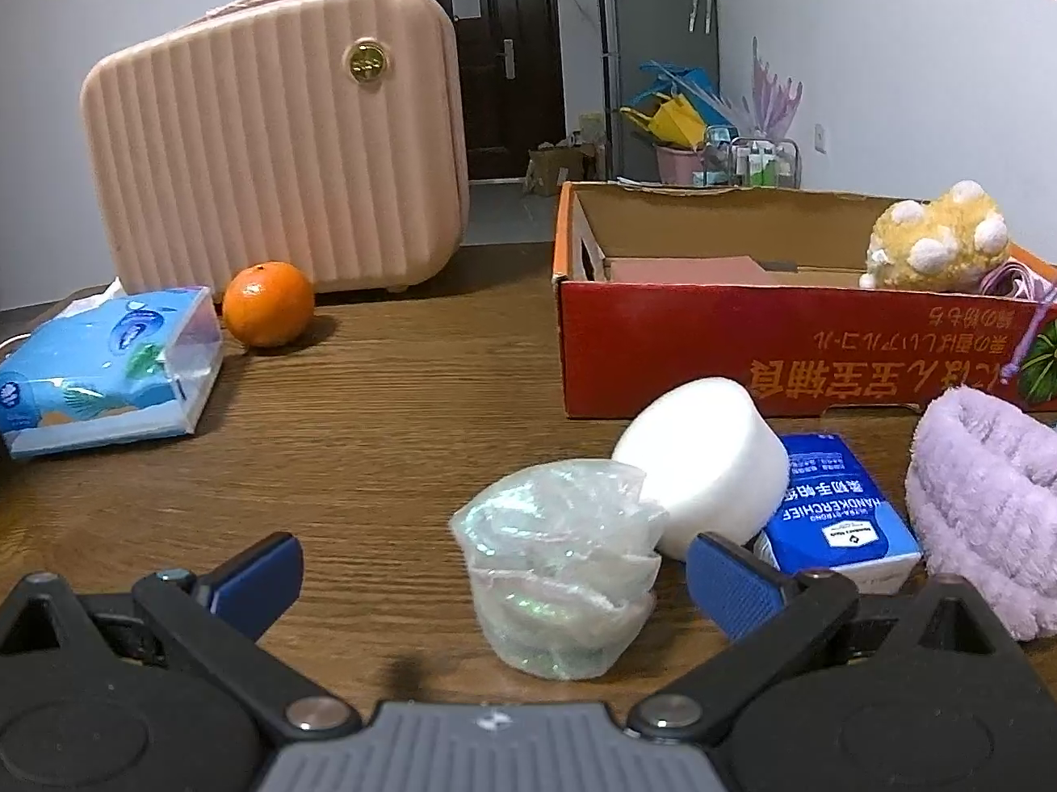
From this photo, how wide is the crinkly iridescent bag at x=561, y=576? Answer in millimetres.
53 millimetres

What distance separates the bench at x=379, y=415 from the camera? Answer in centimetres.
31 centimetres

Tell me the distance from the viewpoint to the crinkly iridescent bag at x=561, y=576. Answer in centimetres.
14 centimetres

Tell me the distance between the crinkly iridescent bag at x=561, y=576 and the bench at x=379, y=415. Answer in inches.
7 inches

